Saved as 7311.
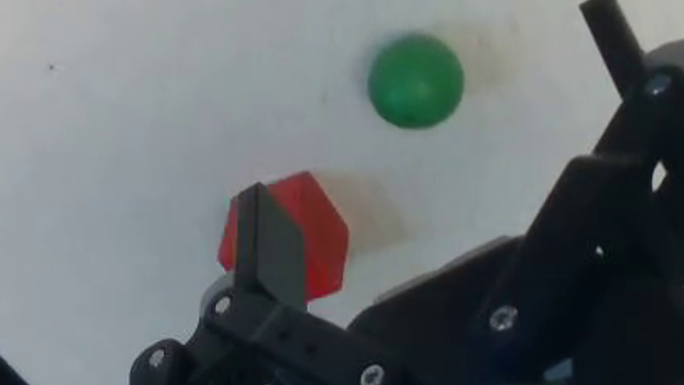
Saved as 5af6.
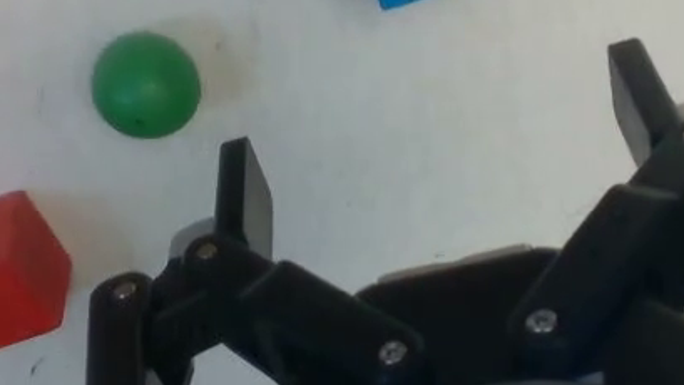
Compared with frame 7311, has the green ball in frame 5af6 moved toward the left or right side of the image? Left
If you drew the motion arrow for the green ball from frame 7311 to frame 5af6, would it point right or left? Left
